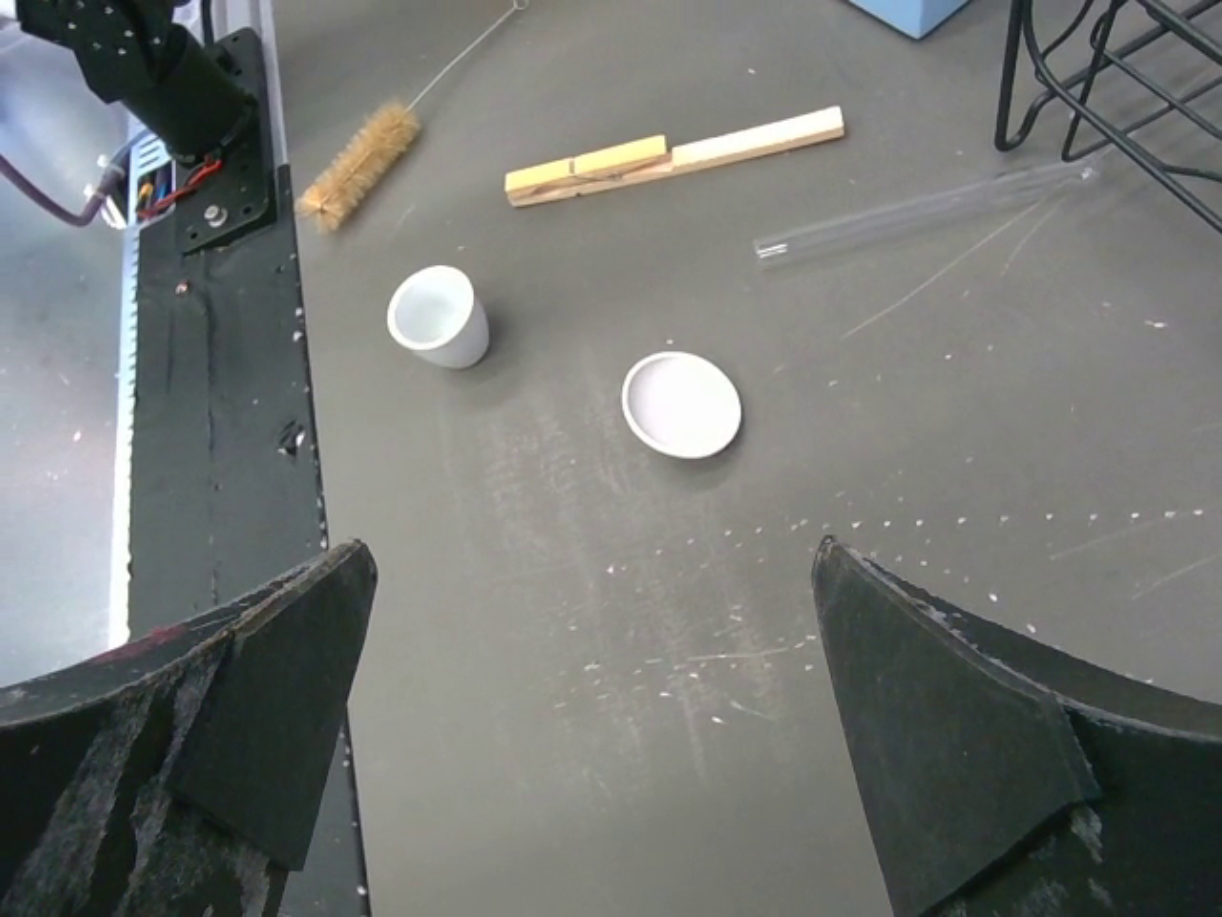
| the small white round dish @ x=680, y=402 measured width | 52 millimetres |
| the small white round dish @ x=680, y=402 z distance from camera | 331 millimetres |
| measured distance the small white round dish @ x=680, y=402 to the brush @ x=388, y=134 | 264 millimetres |
